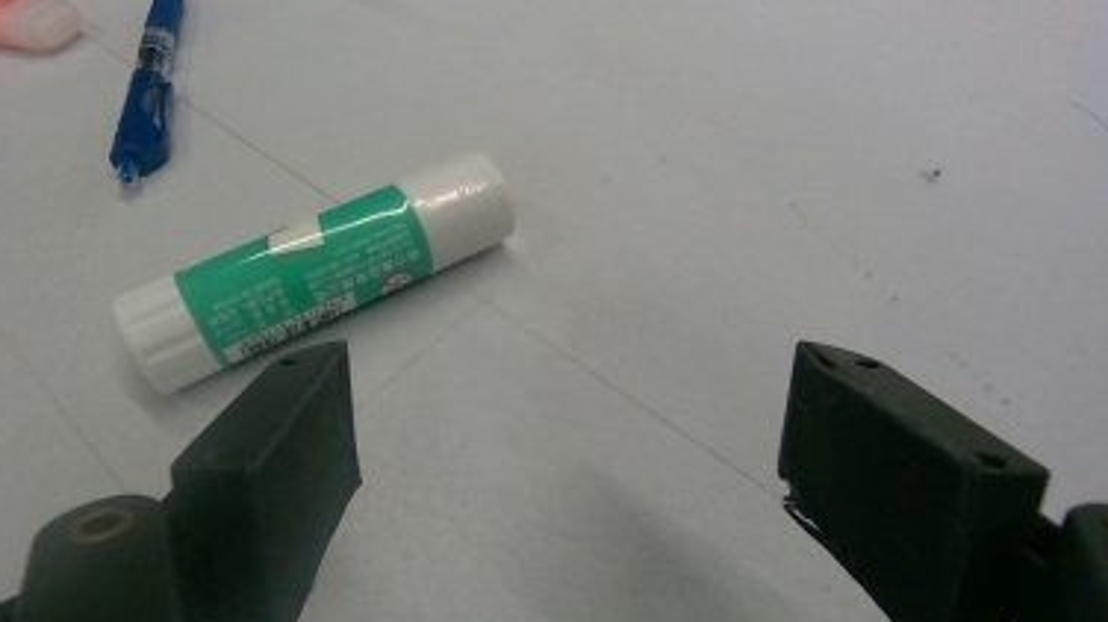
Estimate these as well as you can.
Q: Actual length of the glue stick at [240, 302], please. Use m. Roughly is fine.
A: 0.10 metres
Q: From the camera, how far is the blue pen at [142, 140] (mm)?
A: 207 millimetres
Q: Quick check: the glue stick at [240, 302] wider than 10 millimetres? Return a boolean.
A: true
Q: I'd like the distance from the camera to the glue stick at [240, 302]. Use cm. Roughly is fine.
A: 15 centimetres
